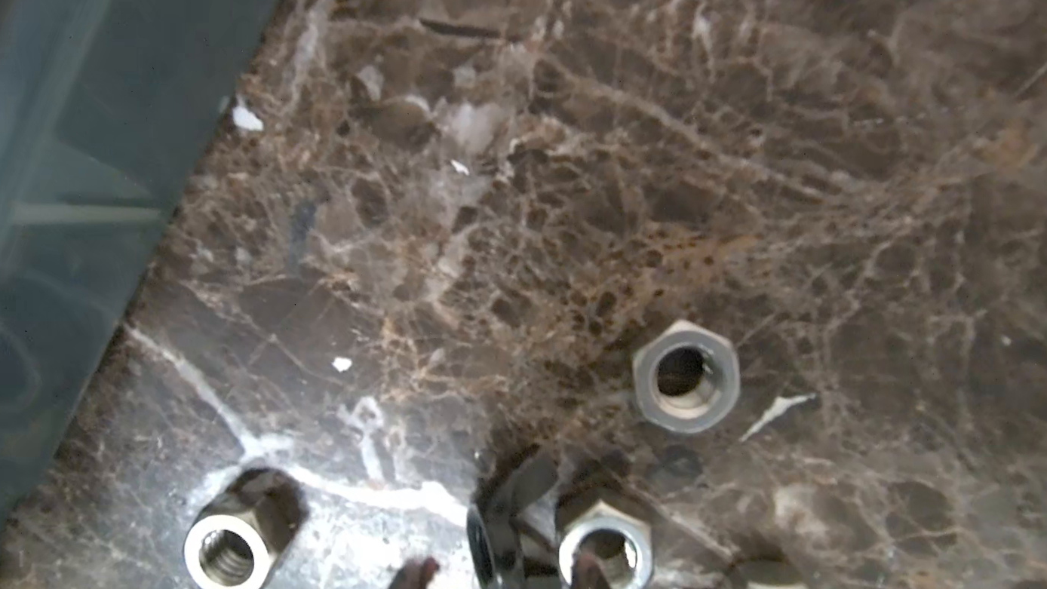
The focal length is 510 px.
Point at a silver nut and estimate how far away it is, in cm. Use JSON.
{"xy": [687, 364], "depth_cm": 11.5}
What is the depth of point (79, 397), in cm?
12.1
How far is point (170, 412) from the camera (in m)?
0.128
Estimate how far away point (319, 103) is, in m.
0.114
